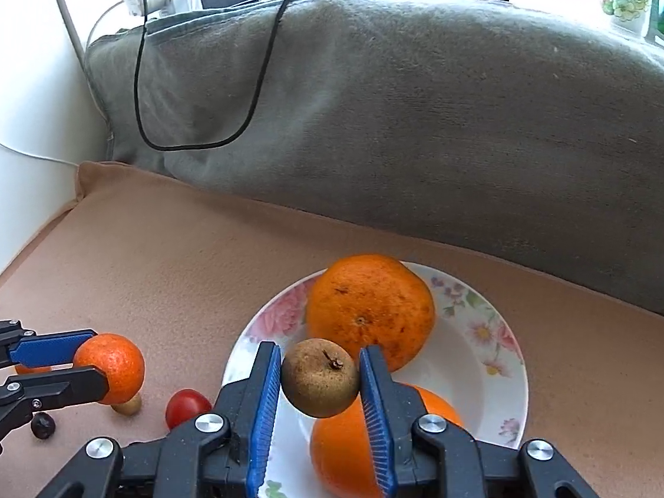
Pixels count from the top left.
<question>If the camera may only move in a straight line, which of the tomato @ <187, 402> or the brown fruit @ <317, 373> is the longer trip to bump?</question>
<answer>the tomato</answer>
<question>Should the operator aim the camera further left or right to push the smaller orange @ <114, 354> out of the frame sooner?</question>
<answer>right</answer>
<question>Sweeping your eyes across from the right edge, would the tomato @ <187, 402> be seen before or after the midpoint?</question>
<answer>after</answer>
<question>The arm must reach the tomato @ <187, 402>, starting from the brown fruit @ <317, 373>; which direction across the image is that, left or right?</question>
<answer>left</answer>
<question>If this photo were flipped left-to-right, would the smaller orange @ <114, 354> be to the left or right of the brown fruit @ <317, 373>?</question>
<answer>right</answer>
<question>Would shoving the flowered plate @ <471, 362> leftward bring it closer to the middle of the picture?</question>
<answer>yes</answer>
